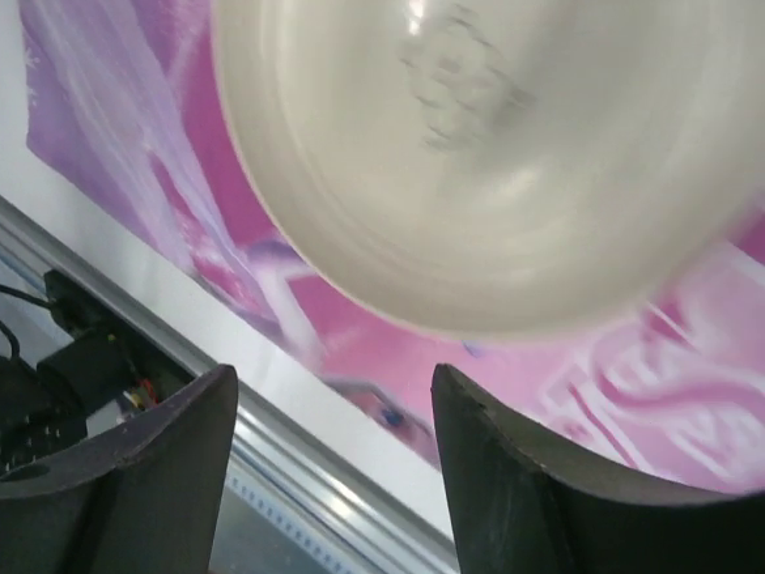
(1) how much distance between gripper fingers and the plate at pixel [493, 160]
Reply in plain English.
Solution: The gap from the gripper tips to the plate is around 110mm.
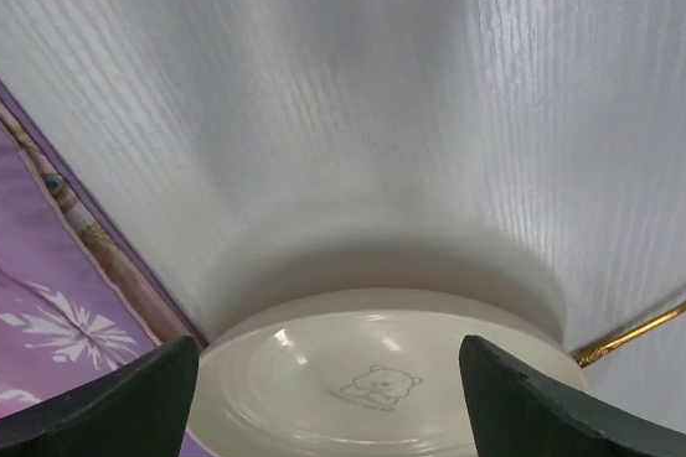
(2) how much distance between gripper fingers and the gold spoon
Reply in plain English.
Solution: The gap from the gripper tips to the gold spoon is around 151mm.
